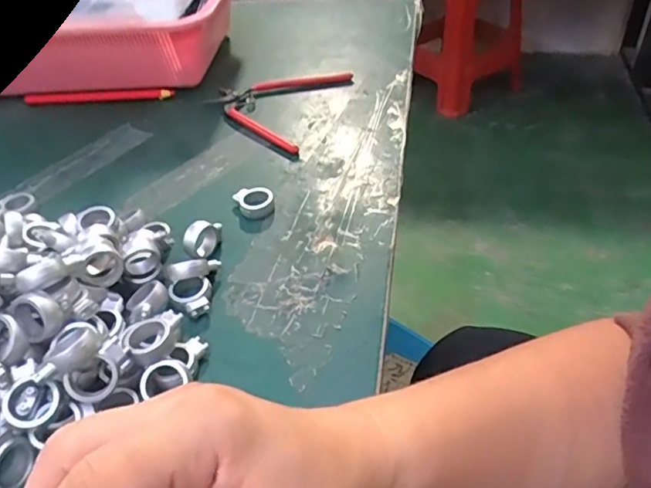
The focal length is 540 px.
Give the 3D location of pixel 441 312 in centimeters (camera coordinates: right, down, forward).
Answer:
(26.4, 15.6, 123.1)

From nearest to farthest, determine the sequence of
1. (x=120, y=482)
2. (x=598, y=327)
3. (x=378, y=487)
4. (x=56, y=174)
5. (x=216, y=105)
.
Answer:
(x=120, y=482)
(x=378, y=487)
(x=598, y=327)
(x=56, y=174)
(x=216, y=105)

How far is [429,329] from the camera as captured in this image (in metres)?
1.23

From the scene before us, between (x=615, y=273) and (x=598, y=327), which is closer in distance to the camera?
(x=598, y=327)

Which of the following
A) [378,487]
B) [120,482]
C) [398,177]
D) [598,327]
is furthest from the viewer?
[398,177]

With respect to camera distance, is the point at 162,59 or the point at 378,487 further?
the point at 162,59

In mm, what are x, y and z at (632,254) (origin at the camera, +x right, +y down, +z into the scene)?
(782, 27, 1377)

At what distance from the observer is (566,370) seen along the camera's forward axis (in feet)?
0.89

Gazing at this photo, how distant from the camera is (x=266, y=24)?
658 mm

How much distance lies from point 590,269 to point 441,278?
0.36m

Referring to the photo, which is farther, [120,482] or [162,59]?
[162,59]

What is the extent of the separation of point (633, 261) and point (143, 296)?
1353 millimetres

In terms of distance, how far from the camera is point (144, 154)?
484mm

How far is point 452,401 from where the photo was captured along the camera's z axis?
244mm

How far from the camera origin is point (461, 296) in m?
1.27

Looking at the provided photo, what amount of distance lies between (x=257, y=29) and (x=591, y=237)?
1.09m

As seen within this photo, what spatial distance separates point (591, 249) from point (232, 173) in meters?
1.18

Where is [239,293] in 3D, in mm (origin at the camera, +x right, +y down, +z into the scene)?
(-55, 31, 344)

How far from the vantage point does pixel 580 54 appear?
2.18m

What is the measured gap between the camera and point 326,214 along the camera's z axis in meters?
0.39

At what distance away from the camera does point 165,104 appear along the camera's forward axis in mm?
549

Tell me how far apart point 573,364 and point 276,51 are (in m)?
0.48

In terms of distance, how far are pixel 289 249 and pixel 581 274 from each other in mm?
1114
